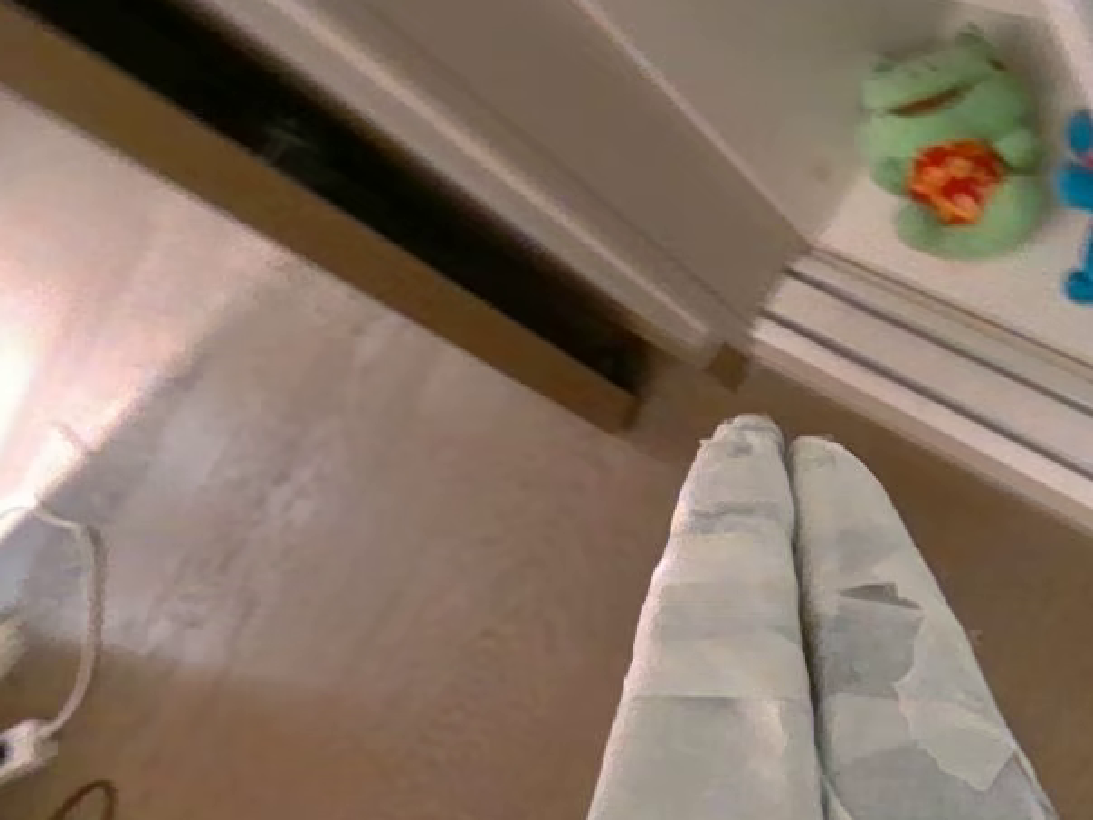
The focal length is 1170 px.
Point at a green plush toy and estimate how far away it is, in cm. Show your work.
Pixel: (950, 145)
Opposite edges: (920, 54), (993, 255)
Size in the image = √((993 - 920)² + (255 - 54)²) = 214 px
Real size ≈ 16.6 cm
Distance = focal length · real size / size in the image = 1170 · 16.6 / 214 = 90.8 cm
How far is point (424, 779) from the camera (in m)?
1.19
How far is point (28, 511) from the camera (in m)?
1.79
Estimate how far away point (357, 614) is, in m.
1.31
